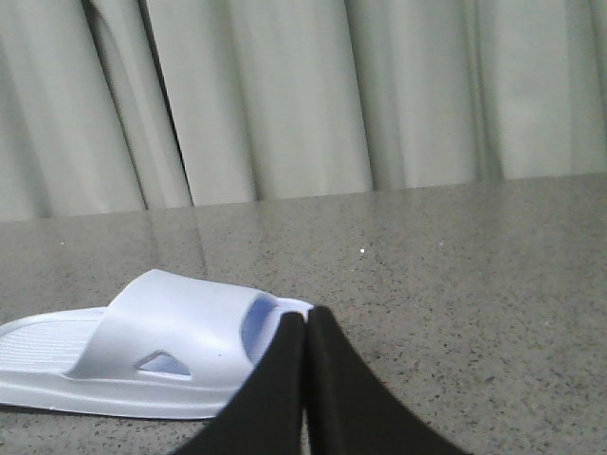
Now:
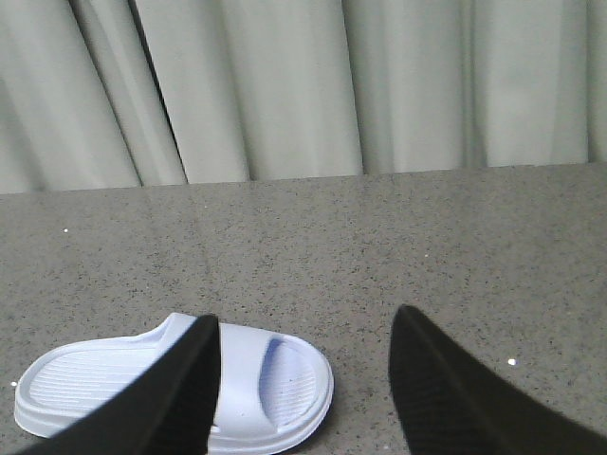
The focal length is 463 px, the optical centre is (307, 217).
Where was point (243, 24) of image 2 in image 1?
[253, 45]
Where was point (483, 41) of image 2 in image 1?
[488, 50]
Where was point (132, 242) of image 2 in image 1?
[128, 248]
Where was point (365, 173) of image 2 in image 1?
[375, 190]
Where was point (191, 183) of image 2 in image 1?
[196, 205]
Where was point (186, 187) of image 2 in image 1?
[191, 208]
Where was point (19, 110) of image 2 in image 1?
[34, 136]
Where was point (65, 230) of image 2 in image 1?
[62, 243]
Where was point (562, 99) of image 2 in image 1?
[576, 104]
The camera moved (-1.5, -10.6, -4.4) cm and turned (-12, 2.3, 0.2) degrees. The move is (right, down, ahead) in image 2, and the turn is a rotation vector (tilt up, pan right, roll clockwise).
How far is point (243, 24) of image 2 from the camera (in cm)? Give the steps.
Same point in image 1: (253, 45)
Lens distortion: small
Corrected for the turn = (253, 45) rotated by (12, -2.3, -0.2) degrees = (226, -78)
Parallax in y = -78 - 24 = -102 px
Pixels from centre = -78 - 217 = -295 px
Depth = (focal length * move down - pixels from centre * move ahead) / parallax = (463 * (-10.6) - (-295) * (-4.4)) / (-102) = (-4907.8 - 1298) / (-102) = -6205.8 / (-102) = 60.8 cm
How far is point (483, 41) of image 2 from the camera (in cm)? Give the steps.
Same point in image 1: (488, 50)
Lens distortion: small
Corrected for the turn = (488, 50) rotated by (12, -2.3, -0.2) degrees = (484, -67)
Parallax in y = -67 - 41 = -108 px
Pixels from centre = -67 - 217 = -284 px
Depth = (focal length * move down - pixels from centre * move ahead) / parallax = (463 * (-10.6) - (-284) * (-4.4)) / (-108) = (-4907.8 - 1249.6) / (-108) = -6157.4 / (-108) = 57.0 cm
